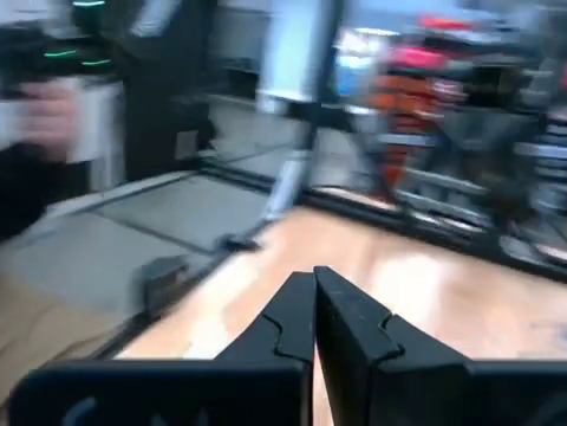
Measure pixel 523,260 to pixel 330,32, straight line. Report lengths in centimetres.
50.7 cm
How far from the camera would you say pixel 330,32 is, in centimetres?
65.2 cm
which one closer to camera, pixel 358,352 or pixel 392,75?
pixel 358,352
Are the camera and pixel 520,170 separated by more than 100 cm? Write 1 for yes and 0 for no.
0
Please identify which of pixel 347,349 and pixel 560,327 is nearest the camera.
pixel 347,349
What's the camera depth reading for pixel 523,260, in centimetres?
65.4 cm
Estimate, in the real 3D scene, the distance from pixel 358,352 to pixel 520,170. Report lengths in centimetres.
69.8 cm
